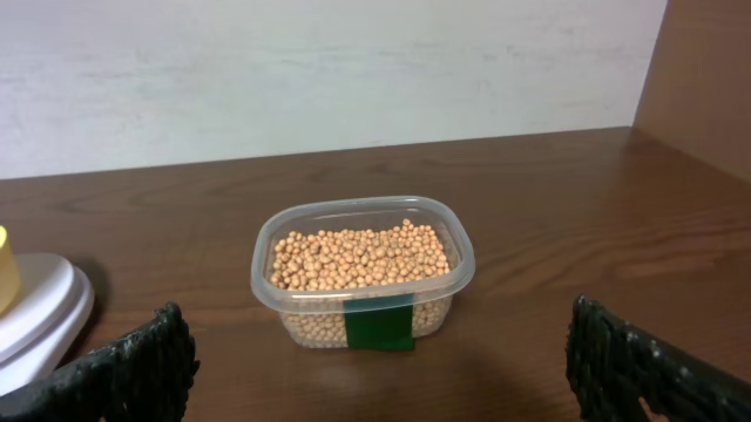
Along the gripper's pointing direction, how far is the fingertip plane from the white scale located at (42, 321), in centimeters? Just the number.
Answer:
15.1
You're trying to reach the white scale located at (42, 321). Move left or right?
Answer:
left
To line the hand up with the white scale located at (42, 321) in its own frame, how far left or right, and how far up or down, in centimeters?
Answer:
left: 25.0; down: 12.5
